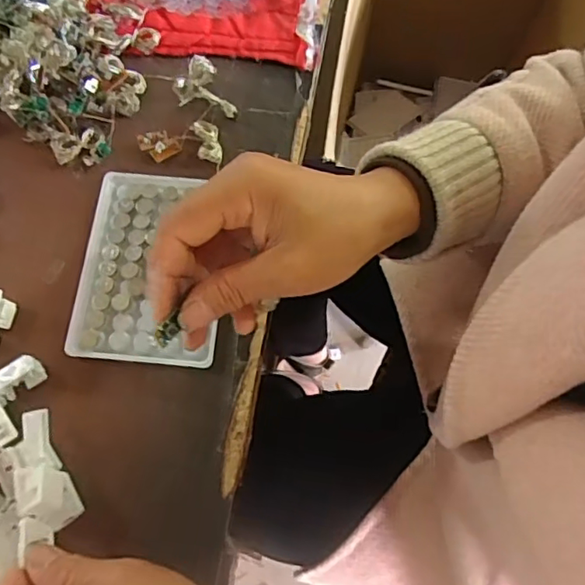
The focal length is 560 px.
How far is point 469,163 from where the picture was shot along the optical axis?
0.974 ft

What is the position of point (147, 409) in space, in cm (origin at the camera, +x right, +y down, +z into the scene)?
(-9.1, 7.0, 36.4)

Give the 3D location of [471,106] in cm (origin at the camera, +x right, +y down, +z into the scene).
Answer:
(10.8, -11.4, 32.8)

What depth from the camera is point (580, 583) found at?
0.225m

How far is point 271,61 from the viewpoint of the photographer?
42.1 centimetres

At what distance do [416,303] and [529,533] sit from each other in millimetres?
198

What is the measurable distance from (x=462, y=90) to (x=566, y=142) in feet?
2.973

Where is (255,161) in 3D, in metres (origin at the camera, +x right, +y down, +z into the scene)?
(-0.017, -0.063, 0.260)

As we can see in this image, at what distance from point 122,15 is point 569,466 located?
0.414m

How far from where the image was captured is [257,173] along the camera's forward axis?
10.05 inches

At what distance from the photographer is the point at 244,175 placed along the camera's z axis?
25.4cm

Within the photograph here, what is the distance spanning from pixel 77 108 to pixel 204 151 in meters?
0.100

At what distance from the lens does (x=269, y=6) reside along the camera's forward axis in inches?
17.02

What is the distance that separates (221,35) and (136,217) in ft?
0.535

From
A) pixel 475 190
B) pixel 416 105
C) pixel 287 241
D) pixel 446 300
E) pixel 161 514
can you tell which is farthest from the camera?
pixel 416 105

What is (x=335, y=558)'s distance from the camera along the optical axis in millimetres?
464

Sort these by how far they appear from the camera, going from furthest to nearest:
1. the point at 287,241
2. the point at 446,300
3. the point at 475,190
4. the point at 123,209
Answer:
the point at 446,300 > the point at 123,209 > the point at 475,190 > the point at 287,241

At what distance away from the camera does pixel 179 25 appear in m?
0.428

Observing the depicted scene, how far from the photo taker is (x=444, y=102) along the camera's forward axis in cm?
113.9

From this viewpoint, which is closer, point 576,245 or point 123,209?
point 576,245

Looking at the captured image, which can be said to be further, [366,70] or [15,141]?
[366,70]

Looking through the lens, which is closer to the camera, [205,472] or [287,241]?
[287,241]

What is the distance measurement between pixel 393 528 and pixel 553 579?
22.2 centimetres
